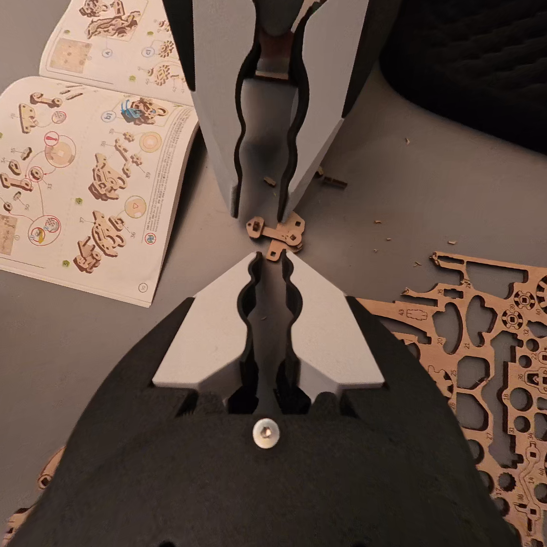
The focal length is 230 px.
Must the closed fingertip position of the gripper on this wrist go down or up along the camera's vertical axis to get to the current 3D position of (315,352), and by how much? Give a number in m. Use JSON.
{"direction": "down", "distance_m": 0.039}

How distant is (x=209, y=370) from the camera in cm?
6.7

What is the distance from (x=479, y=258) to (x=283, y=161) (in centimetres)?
14.6

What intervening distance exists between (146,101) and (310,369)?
20.9 centimetres

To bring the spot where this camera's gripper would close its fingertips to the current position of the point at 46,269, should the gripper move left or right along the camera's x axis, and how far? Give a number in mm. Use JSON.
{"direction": "left", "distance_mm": 155}

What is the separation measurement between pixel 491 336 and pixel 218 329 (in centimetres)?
16.5

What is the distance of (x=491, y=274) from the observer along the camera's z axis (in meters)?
0.150

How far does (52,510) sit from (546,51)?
0.311m

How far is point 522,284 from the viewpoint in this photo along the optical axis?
0.146m

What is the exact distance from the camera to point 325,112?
113 mm

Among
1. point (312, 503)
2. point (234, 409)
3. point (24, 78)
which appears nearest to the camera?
point (312, 503)

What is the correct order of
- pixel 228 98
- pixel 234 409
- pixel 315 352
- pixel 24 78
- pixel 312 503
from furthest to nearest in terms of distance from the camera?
pixel 24 78 > pixel 234 409 > pixel 228 98 > pixel 315 352 > pixel 312 503

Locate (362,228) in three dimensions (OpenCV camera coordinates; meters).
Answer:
(0.061, -0.031, 0.158)

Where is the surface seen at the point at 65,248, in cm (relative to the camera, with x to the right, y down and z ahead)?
(-14.2, -1.7, 15.7)

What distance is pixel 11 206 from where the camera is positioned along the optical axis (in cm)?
15.8

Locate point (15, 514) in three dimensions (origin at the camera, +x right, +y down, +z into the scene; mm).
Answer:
(-151, 141, 134)

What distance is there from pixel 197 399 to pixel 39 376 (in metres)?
0.159

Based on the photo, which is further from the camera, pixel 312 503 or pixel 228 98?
pixel 228 98

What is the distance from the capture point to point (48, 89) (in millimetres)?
166

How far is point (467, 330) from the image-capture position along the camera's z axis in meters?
0.145

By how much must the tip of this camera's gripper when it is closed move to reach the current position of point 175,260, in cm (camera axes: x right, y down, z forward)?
(-6.6, 0.6, 0.5)

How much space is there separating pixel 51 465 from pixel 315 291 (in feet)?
0.506

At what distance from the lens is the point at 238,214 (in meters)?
0.148

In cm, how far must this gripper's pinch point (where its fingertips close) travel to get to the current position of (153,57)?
18.0

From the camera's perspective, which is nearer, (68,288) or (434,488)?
(434,488)

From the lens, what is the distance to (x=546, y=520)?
0.129 metres

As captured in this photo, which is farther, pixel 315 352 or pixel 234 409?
pixel 234 409
